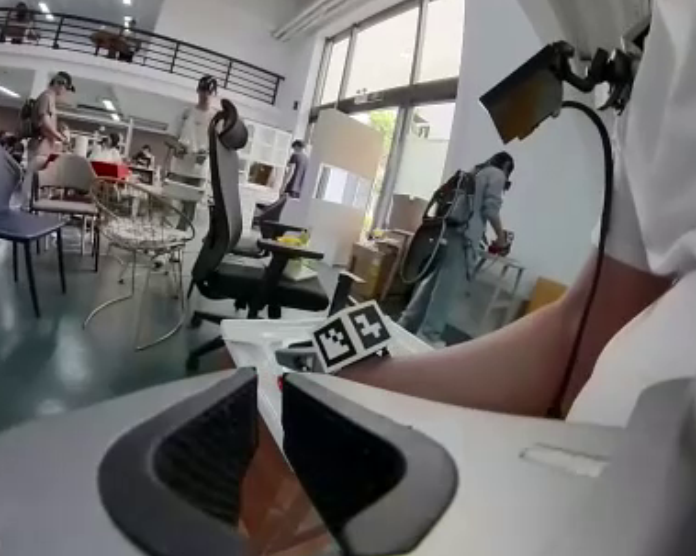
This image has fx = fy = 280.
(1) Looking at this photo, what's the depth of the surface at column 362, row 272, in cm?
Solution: Looks like 298.0 cm.
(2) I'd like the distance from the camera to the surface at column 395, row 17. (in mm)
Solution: Looks like 3629 mm.
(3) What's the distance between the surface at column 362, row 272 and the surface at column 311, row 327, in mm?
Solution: Around 2223 mm, point to point.
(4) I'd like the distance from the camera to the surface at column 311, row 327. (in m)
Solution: The depth is 0.781 m.
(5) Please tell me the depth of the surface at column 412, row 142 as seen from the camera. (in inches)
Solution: Estimated at 145.0 in.
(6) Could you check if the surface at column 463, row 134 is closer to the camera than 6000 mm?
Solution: yes
